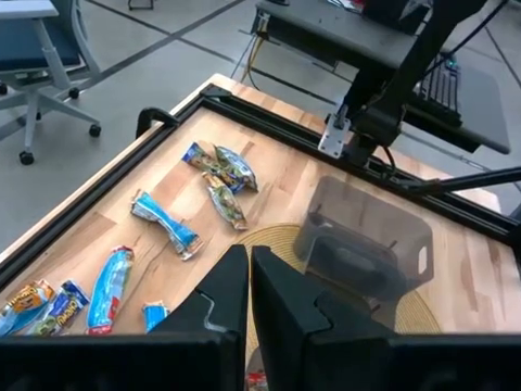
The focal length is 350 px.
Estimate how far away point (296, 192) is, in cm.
68.0
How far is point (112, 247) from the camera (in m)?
0.503
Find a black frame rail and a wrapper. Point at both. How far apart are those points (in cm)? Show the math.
Black frame rail: pixel (516, 234), depth ≈ 69.9 cm
Wrapper: pixel (111, 281), depth ≈ 44.0 cm
Gap in the image plane ≈ 73.5 cm
Depth gap = 69.9 − 44.0 = 25.9 cm
Straight-line distance = √(gap in the image plane² + depth gap²) = √(73.5² + 25.9²) = 77.9 cm
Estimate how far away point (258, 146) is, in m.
0.759
